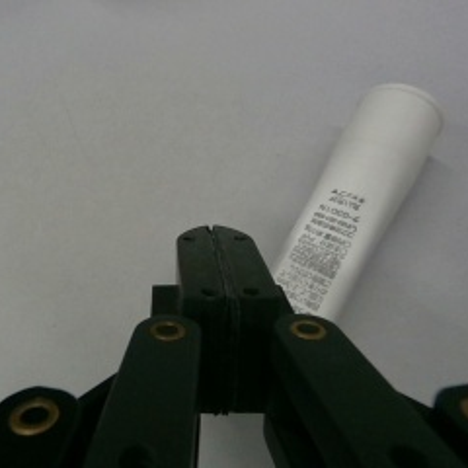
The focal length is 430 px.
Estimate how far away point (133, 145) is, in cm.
16.8
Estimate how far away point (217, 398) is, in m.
0.077
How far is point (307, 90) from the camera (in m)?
0.156
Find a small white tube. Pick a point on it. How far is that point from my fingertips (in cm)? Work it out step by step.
Where the fingertips would meet: at (208, 258), depth ~ 11.2 cm
Small white tube: at (392, 131), depth ~ 11.3 cm
Ahead = object depth - fingertip depth = 11.3 - 11.2 = 0.1 cm
Right of the fingertips ~ 5.0 cm
Down from the fingertips ~ -3.4 cm
Straight-line distance = sqrt(ahead**2 + right**2 + down**2) = sqrt(0.1**2 + 5.0**2 + (-3.4)**2) = 6.0 cm
